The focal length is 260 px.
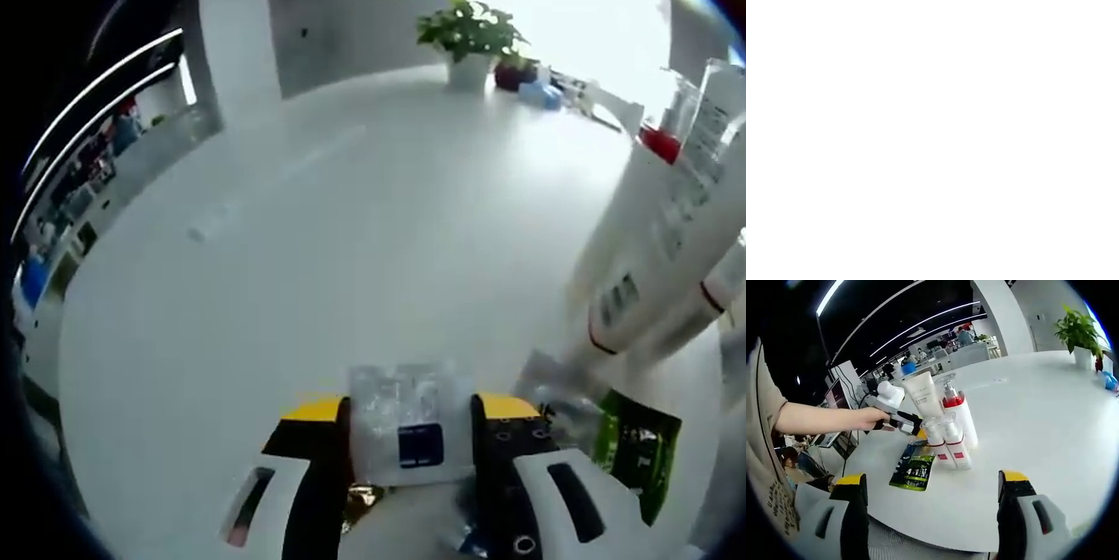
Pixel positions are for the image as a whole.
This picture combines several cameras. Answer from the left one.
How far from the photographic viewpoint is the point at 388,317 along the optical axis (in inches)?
6.15

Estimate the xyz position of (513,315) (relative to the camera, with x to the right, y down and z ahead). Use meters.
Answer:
(0.087, 0.022, 0.144)

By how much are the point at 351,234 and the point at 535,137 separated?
372 mm

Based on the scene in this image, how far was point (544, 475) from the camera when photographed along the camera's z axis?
0.042m

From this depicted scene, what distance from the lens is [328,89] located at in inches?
28.49

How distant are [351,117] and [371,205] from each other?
313 millimetres

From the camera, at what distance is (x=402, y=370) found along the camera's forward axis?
0.391ft

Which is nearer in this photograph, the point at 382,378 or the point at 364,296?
the point at 382,378

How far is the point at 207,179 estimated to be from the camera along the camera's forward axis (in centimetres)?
35.3

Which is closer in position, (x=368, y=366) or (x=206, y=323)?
(x=368, y=366)

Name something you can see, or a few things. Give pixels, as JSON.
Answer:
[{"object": "green sachet", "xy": [633, 445]}, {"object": "small clear jar", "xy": [401, 420]}]

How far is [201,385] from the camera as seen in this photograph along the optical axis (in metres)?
0.141

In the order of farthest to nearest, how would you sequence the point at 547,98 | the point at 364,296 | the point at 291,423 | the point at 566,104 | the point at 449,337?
the point at 566,104, the point at 547,98, the point at 364,296, the point at 449,337, the point at 291,423

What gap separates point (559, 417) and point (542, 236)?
0.146m

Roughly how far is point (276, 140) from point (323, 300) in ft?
1.274

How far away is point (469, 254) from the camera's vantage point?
0.179 meters

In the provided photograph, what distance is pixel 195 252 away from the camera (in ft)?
0.755

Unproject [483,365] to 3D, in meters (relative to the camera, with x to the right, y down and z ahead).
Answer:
(0.061, 0.048, 0.129)
